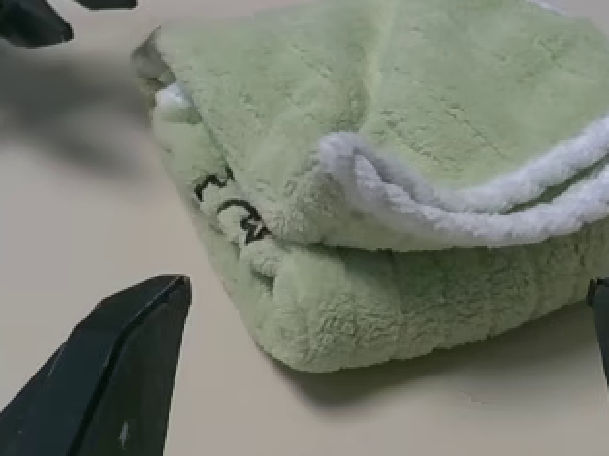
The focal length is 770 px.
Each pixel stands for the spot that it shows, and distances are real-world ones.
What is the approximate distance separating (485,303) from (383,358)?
0.098ft

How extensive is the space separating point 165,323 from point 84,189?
0.171 m

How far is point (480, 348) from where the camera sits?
0.205 metres

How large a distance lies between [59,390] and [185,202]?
17.4cm

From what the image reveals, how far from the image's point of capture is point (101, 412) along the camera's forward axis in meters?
0.091

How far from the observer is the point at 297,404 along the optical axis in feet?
0.636

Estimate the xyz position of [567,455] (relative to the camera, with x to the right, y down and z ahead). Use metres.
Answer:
(0.062, 0.054, 0.179)

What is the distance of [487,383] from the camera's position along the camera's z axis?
0.196 m

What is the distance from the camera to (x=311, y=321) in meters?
0.189

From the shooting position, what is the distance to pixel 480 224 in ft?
0.588

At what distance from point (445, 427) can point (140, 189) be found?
0.467 ft

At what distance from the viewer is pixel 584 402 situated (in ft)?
0.626

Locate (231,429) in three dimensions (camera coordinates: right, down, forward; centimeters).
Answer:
(-1.8, 5.0, 18.8)

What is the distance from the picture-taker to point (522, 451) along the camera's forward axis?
180 mm

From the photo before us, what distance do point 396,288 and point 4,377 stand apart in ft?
0.348

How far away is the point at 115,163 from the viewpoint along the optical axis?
0.287 m

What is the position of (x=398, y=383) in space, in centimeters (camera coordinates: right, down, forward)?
(2.4, 4.1, 19.7)
